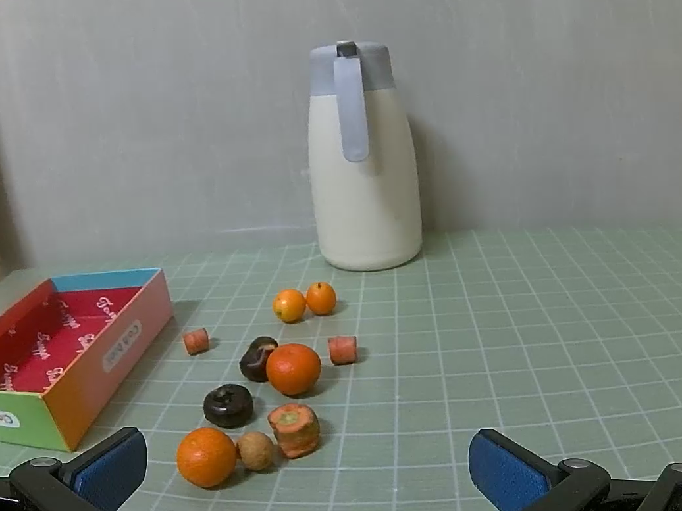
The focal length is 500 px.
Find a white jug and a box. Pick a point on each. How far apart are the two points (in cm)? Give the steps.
White jug: pixel (363, 158), depth ≈ 47.1 cm
Box: pixel (37, 375), depth ≈ 45.5 cm
Gap in the image plane ≈ 39.8 cm
Depth gap = 47.1 − 45.5 = 1.6 cm
Distance = √(gap in the image plane² + depth gap²) = √(39.8² + 1.6²) = 39.8 cm
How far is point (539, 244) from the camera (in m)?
0.59
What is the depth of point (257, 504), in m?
0.28
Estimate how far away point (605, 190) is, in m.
0.61
